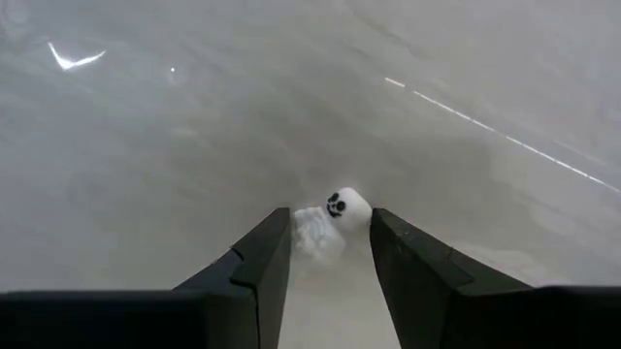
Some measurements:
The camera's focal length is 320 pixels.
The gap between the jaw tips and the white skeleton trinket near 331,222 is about 3 millimetres.
